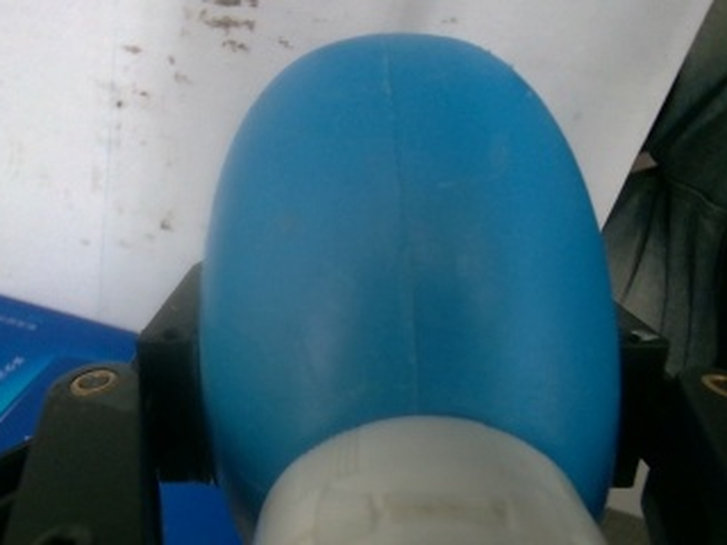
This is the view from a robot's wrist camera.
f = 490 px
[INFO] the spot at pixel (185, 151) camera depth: 0.287 m
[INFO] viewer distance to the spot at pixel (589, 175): 0.290 m
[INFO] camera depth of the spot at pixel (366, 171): 0.068 m
